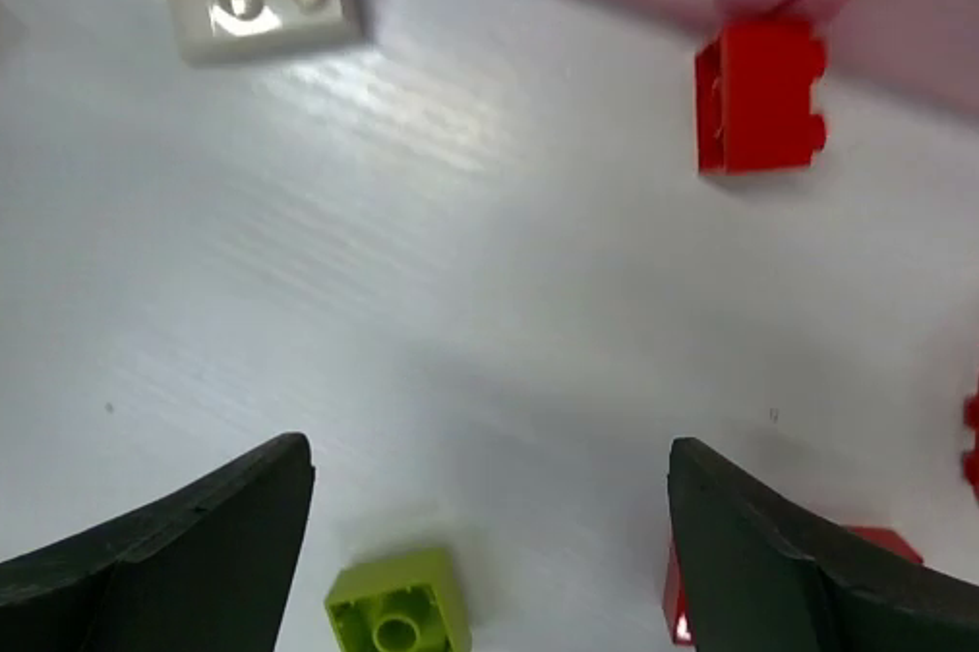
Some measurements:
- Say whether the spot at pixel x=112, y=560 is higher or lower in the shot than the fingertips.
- In the shot, the spot at pixel x=112, y=560 appears lower than the fingertips.
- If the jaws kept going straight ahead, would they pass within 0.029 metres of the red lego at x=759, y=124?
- Nope.
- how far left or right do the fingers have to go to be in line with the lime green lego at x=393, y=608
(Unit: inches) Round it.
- 1 inch to the left.
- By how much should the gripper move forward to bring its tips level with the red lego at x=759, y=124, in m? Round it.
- ~0.07 metres.
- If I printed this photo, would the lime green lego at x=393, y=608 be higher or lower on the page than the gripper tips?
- In the photo, the lime green lego at x=393, y=608 appears lower than the gripper tips.
